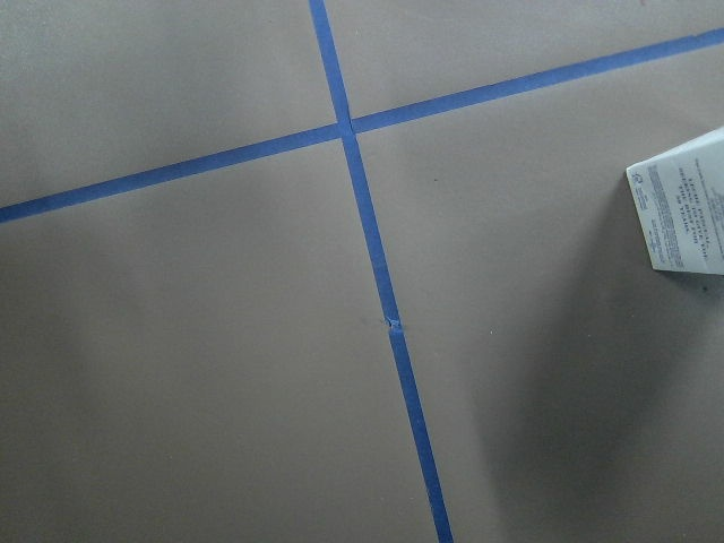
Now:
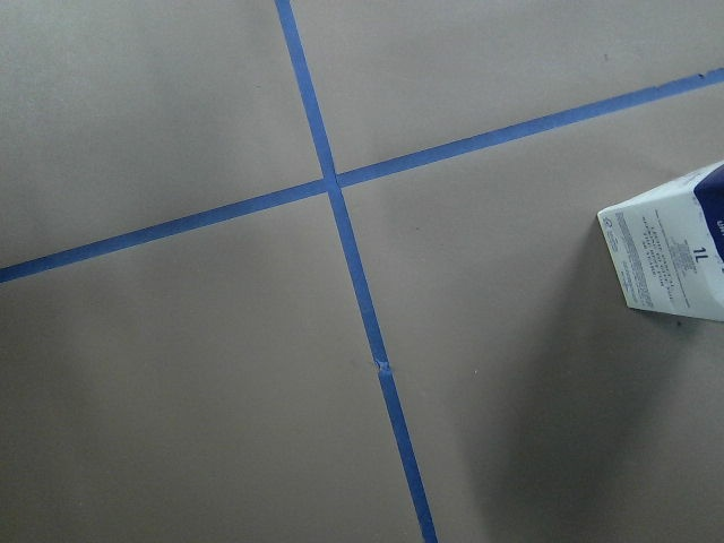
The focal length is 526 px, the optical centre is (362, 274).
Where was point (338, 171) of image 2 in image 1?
[353, 115]
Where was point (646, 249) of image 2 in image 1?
[680, 204]
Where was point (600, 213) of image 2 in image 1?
[629, 168]
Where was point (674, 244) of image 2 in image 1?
[715, 196]
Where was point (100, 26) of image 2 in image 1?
out of view
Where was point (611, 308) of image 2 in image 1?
[635, 270]
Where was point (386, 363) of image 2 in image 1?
[397, 321]
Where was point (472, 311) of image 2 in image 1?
[489, 269]
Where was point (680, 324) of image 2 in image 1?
[706, 289]
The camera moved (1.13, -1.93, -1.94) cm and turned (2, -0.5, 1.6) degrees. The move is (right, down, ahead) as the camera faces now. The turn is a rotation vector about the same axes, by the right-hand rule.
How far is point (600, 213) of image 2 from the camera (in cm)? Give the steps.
Same point in image 1: (629, 168)
Lens distortion: small
With the camera's turn undone = (629, 168) rotated by (-2, 0.5, -1.6) degrees = (630, 179)
Disparity in y = 179 - 213 = -34 px
Pixels from centre = 179 - 274 = -95 px
Depth = (focal length × move down - pixels from centre × move ahead) / disparity = (526 × (-1.93) - (-95) × (-1.94)) / (-34) = (-1015.18 - 184.3) / (-34) = -1199.48 / (-34) = 35.3 cm
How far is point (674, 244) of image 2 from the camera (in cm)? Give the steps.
Same point in image 1: (715, 196)
Lens distortion: small
With the camera's turn undone = (715, 196) rotated by (-2, 0.5, -1.6) degrees = (718, 204)
Disparity in x = 718 - 674 = 44 px
Pixels from centre = 718 - 362 = 356 px
Depth = (focal length × move right - pixels from centre × move ahead) / disparity = (526 × 1.13 - 356 × (-1.94)) / 44 = (594.38 - (-690.64)) / 44 = 1285.02 / 44 = 29.2 cm
